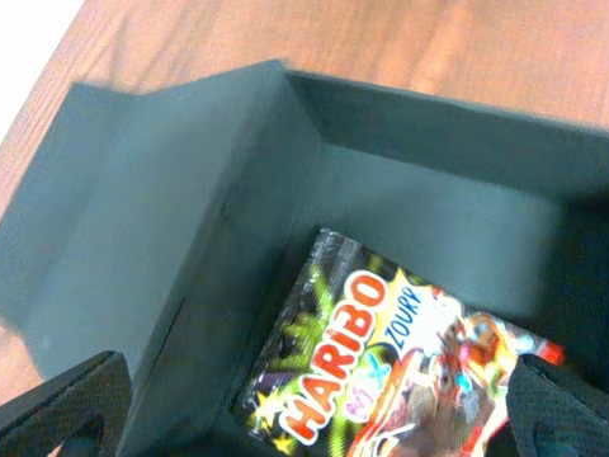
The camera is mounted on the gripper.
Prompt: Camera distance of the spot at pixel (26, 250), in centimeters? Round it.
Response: 32 cm.

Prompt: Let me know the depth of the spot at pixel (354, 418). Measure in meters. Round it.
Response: I'd say 0.21 m.

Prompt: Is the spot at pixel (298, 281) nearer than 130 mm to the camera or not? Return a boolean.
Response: false

